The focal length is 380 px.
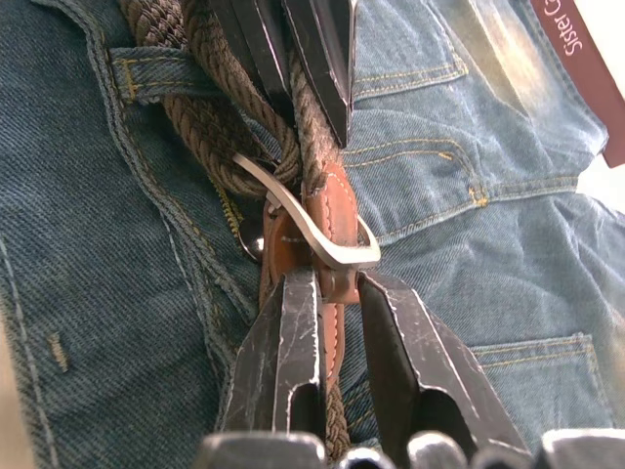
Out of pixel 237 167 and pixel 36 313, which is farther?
pixel 237 167

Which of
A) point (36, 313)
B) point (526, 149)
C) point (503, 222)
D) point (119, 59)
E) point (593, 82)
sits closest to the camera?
point (36, 313)

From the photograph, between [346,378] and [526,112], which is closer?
[346,378]

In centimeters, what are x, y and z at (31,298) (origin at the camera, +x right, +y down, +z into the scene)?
(-6.7, 1.5, 9.0)

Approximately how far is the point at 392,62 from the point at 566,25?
0.306 metres

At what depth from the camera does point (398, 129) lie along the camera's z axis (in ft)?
0.625

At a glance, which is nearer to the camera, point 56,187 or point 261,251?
point 56,187

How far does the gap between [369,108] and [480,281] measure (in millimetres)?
102

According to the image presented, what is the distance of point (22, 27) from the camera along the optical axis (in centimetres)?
10.9

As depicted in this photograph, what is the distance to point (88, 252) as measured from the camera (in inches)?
3.92

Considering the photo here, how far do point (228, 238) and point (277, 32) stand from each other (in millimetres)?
61

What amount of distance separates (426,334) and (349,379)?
6.8 cm

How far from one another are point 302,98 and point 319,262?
0.150 feet

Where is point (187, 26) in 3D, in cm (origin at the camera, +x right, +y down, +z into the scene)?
(-3.7, -6.0, 10.9)

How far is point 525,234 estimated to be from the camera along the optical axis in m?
0.225

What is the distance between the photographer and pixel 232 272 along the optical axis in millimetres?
118

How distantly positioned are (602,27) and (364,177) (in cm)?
39.8

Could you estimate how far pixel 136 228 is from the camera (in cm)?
10.9

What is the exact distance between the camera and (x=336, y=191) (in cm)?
10.8

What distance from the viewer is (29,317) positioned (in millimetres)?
89

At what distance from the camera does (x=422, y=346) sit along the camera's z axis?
6.7 cm

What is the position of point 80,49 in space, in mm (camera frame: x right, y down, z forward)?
(-72, -57, 116)

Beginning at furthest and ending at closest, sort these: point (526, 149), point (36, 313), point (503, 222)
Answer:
point (526, 149) → point (503, 222) → point (36, 313)
